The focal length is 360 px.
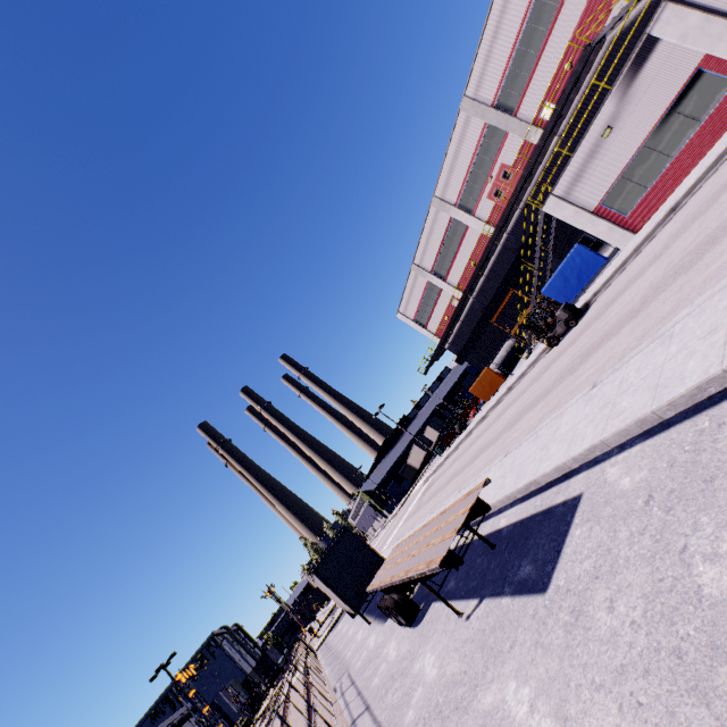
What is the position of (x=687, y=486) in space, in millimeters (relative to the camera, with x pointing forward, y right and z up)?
(4844, 4322, -1642)

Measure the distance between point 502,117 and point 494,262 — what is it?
1177 centimetres

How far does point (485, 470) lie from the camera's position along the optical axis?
1498 cm

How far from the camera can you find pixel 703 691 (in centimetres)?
312

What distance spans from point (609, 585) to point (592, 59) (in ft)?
95.8

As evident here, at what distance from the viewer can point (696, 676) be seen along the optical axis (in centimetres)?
325

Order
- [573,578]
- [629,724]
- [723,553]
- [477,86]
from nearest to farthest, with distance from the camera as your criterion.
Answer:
1. [629,724]
2. [723,553]
3. [573,578]
4. [477,86]

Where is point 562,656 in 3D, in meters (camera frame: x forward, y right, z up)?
(4.92, 2.70, -3.96)

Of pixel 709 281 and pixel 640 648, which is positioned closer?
pixel 640 648

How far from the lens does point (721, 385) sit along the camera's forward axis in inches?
200

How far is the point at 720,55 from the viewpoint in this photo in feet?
46.1

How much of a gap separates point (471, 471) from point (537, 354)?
375 inches

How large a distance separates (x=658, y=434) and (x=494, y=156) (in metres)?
29.2

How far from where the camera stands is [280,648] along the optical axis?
223ft

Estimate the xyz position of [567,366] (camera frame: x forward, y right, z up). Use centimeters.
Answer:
(1516, 851, -12)

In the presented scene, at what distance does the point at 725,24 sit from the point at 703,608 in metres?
20.7

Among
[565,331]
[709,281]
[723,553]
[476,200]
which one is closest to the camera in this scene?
[723,553]

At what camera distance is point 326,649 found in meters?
27.8

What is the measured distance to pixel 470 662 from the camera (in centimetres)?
699

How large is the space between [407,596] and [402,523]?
95.2 ft

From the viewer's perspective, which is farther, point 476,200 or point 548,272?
point 476,200

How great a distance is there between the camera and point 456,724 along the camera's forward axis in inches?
228

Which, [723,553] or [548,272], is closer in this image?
[723,553]
